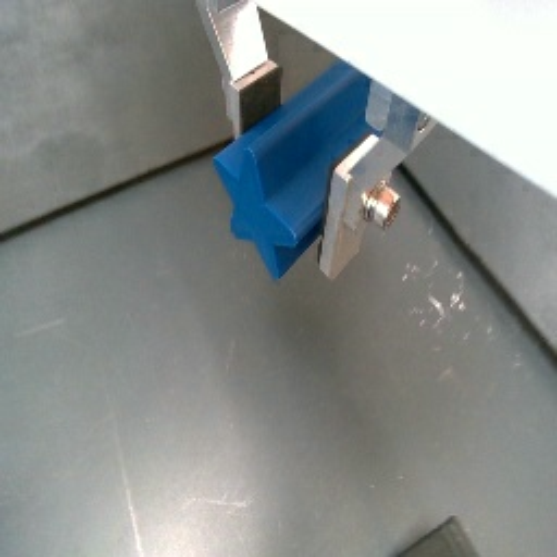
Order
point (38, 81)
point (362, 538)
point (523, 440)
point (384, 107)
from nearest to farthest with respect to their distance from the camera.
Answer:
1. point (384, 107)
2. point (362, 538)
3. point (523, 440)
4. point (38, 81)

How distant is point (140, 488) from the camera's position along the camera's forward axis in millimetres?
179

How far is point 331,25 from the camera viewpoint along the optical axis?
8.1cm

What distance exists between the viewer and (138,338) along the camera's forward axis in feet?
0.707

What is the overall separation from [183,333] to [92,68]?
0.528 feet

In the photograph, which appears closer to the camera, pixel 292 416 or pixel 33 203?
pixel 292 416

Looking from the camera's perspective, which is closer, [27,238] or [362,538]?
[362,538]

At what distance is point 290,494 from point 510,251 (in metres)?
0.186

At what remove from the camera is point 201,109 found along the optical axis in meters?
0.276

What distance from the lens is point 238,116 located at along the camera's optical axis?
13.9cm

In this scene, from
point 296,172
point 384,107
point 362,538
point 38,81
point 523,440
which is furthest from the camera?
point 38,81

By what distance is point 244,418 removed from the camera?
195mm

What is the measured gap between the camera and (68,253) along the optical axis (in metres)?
0.243

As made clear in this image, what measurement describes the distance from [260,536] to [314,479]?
35mm

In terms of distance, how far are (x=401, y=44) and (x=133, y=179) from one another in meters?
0.247

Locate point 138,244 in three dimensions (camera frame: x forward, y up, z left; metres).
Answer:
(0.248, 0.020, 0.097)

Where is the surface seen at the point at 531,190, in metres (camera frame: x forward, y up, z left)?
(0.222, 0.045, -0.171)

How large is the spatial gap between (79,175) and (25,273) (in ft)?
0.211

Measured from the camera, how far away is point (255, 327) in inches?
8.68

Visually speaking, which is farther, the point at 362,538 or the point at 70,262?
the point at 70,262

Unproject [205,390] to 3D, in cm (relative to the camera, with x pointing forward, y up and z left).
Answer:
(20.2, -4.9, 3.9)

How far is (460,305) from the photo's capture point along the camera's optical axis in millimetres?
231

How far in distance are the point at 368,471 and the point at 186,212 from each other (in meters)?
0.184
